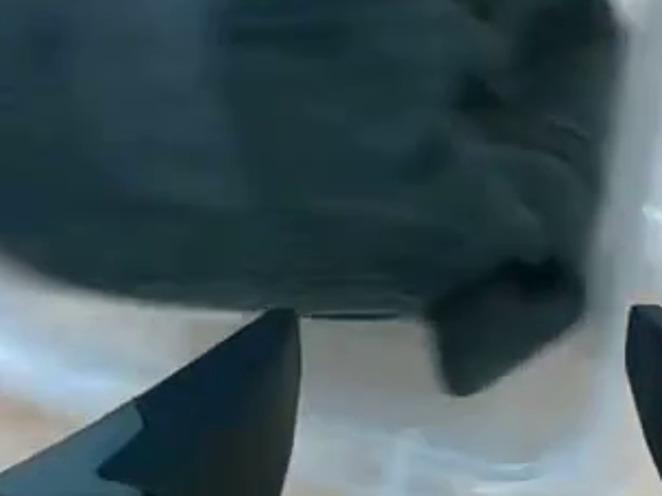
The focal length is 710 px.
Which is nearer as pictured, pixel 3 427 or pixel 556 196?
pixel 556 196

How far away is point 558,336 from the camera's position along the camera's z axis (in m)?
0.27

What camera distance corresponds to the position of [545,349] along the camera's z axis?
276 millimetres

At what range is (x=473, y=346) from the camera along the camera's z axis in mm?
264

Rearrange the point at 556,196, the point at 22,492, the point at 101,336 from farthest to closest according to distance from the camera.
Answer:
the point at 101,336 > the point at 556,196 > the point at 22,492

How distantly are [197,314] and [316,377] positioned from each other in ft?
0.22

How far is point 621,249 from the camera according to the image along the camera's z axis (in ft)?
0.91

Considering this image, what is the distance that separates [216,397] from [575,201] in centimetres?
20.5

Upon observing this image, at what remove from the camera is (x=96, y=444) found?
6.8 cm

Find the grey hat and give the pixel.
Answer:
[264,77]

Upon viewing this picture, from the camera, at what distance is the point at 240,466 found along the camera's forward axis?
0.08 metres

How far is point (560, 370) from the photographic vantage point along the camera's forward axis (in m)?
0.28

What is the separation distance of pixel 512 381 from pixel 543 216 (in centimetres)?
7.5

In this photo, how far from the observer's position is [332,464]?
0.31 metres

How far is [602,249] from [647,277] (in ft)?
0.07

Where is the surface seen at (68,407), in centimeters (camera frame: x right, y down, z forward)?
(-12.5, 7.7, 35.9)

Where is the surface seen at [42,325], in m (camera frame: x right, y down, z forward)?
(-0.141, 0.038, 0.369)

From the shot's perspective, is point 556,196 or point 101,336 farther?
point 101,336
